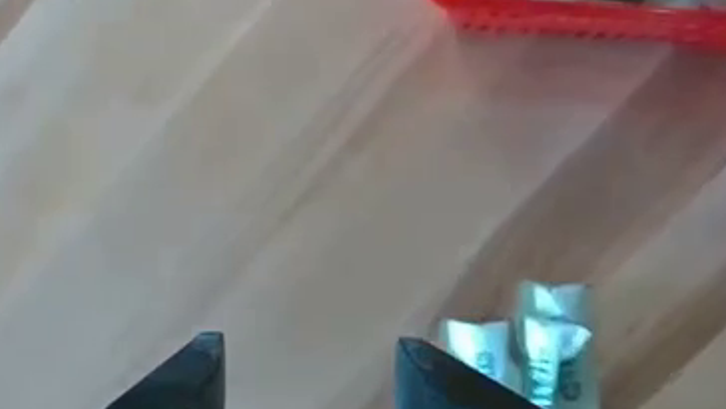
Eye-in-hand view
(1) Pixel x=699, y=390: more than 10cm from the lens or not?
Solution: Yes
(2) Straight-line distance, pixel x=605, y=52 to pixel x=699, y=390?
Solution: About 13.7cm
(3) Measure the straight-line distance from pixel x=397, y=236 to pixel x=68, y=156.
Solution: About 15.1cm
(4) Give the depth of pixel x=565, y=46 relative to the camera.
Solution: About 28.0cm
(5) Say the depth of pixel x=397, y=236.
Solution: About 27.4cm
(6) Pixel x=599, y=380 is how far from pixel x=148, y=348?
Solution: About 18.7cm
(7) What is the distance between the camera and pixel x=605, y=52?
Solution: About 28.0cm
